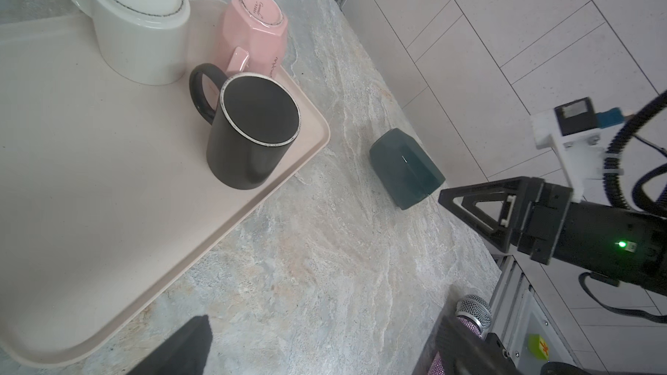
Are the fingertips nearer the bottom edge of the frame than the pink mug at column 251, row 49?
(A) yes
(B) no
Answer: (A)
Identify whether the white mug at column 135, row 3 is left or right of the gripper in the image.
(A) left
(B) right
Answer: (A)
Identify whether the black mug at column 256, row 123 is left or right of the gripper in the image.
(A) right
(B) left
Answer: (B)
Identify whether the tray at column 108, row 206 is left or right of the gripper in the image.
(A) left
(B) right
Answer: (A)
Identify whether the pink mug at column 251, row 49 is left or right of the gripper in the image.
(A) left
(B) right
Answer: (A)
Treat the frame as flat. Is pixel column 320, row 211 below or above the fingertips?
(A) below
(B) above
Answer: (B)
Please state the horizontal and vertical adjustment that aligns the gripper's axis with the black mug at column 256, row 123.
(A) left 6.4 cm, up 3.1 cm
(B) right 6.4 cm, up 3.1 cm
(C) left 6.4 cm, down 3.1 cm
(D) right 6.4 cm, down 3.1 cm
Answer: (A)
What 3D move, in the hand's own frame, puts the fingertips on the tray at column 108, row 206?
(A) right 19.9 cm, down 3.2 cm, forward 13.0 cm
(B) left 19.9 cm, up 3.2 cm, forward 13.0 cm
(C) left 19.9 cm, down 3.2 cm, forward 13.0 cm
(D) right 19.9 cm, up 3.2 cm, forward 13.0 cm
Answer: (C)
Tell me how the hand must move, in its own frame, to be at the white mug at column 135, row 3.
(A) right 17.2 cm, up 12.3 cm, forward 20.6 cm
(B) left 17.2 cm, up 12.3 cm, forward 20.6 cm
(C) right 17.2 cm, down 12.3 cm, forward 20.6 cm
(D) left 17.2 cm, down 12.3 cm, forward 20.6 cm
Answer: (B)
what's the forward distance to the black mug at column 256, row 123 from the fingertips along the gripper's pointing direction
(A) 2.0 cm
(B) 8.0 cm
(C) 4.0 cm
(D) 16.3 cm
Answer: (D)
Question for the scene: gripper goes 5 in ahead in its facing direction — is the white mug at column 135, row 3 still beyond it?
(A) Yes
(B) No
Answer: (A)
